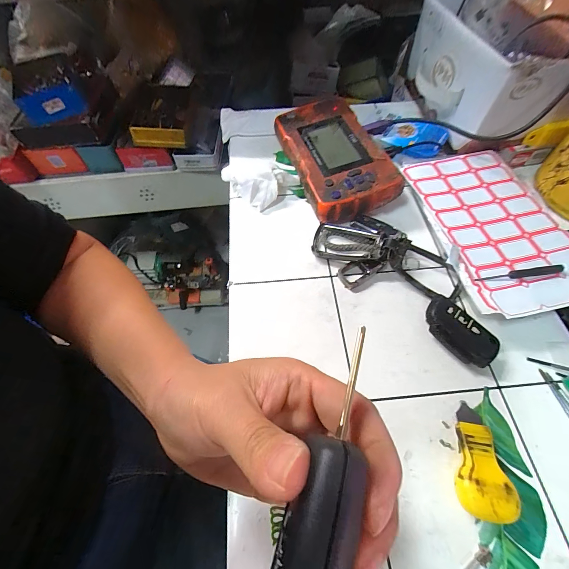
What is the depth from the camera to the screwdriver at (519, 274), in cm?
26.2
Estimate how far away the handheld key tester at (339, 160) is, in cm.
34.2
